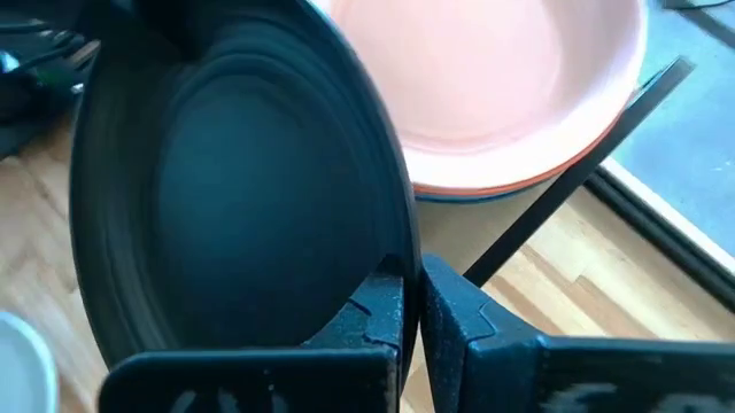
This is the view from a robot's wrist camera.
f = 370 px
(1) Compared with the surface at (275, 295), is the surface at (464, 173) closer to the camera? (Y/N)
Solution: N.
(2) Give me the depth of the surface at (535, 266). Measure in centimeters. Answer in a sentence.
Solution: The distance between the lens and the surface at (535, 266) is 36.2 cm.
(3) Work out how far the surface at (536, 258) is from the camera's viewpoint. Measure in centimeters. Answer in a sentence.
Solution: The camera sees the surface at (536, 258) at a depth of 36.4 cm.
